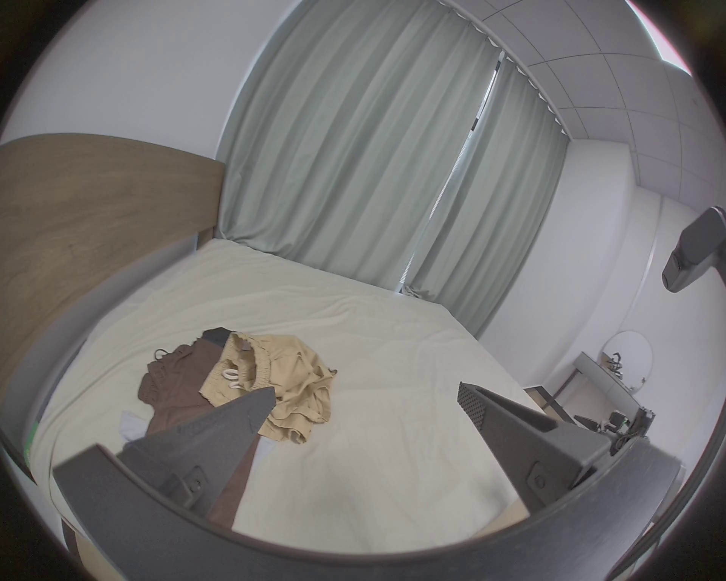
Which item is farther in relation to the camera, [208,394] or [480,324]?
[480,324]

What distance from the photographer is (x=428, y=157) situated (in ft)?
3.86

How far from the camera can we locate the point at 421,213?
1.36m

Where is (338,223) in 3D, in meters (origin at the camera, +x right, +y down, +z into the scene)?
(-0.166, -0.454, 1.283)

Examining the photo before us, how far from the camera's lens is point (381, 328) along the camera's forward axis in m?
0.96

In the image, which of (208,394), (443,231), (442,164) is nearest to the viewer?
(208,394)

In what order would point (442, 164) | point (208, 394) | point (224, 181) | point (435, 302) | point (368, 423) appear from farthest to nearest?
1. point (435, 302)
2. point (442, 164)
3. point (224, 181)
4. point (368, 423)
5. point (208, 394)

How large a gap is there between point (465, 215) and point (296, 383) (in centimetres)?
161.9

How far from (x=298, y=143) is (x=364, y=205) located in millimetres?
572

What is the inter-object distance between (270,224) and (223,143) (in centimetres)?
58.8

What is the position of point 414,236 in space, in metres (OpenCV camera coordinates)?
(0.395, -0.414, 1.432)

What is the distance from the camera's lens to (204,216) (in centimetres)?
86.7

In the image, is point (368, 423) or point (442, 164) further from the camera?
point (442, 164)

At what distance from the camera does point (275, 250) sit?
1.23 m

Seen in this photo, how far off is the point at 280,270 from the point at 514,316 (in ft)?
7.57

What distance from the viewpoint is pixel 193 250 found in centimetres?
81.9

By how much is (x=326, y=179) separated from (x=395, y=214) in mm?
521

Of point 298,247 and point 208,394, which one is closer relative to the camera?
point 208,394

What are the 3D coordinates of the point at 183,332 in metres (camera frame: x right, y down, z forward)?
(-0.501, 0.116, 0.423)

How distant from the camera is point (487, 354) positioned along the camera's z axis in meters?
1.19

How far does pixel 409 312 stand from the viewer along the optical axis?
1319mm

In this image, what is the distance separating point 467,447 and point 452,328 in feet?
3.24

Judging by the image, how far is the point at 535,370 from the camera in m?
1.53
